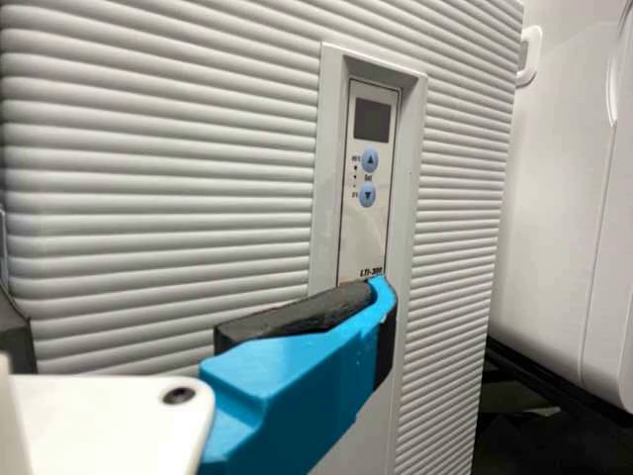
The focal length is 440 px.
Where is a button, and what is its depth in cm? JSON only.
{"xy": [370, 155], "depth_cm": 22.6}
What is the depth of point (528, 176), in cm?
33.7
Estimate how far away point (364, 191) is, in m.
0.228
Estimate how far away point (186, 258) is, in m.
0.174
